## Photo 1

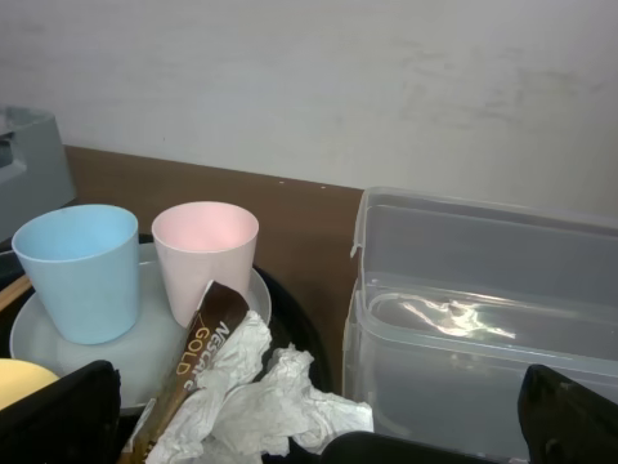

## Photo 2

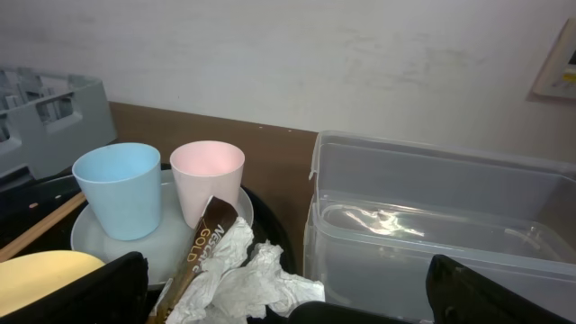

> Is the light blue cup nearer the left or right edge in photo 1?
left
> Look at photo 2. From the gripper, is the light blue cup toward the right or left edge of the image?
left
